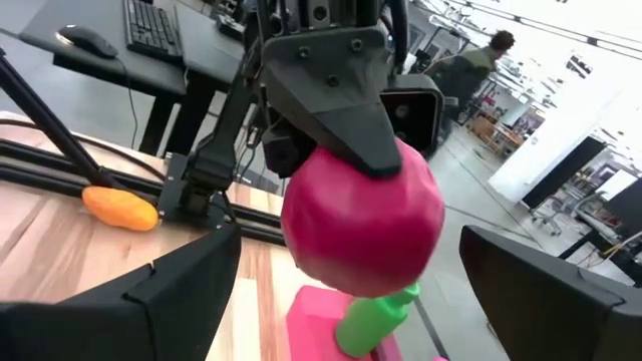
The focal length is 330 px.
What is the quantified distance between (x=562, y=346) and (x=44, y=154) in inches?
28.73

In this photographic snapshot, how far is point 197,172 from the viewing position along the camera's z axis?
1.847ft

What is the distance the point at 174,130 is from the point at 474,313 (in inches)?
103.98

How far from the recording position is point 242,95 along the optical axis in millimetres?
539

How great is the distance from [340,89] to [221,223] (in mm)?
565

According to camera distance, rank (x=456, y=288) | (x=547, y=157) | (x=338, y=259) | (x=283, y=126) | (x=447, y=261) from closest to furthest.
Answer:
(x=338, y=259) < (x=283, y=126) < (x=456, y=288) < (x=447, y=261) < (x=547, y=157)

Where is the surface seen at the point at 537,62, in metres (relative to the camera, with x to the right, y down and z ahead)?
(3.602, -1.995, 5.391)

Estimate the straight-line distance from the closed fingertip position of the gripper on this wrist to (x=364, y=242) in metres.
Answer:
0.010

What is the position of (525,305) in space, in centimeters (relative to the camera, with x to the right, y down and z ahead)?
(4.9, 3.0, 7.7)

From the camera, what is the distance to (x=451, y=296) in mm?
2640

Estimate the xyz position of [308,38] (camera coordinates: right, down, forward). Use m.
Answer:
(-0.006, -0.062, 0.141)

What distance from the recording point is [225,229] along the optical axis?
0.327 ft

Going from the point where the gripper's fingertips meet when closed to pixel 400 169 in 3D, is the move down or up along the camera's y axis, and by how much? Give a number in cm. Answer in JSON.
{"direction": "up", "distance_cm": 2.2}

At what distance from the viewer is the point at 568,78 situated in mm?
5113

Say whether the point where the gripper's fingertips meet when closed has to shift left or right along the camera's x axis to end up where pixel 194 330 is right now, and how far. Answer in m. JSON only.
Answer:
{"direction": "left", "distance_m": 0.041}

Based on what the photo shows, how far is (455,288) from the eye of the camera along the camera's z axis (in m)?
2.781

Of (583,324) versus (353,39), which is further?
(353,39)

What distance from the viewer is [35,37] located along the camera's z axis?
75.7 centimetres

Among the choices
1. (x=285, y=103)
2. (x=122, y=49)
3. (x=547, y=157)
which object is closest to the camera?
(x=285, y=103)

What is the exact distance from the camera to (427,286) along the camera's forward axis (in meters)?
2.580

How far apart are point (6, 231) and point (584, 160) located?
6.593 metres

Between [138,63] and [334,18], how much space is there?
3.168 feet

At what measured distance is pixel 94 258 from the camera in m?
0.485

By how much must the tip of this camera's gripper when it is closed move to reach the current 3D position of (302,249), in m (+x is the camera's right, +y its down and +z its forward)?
(-0.017, 0.004, 0.000)

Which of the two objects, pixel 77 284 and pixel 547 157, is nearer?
pixel 77 284

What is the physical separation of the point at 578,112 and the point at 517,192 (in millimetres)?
1516

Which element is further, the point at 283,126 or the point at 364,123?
the point at 283,126
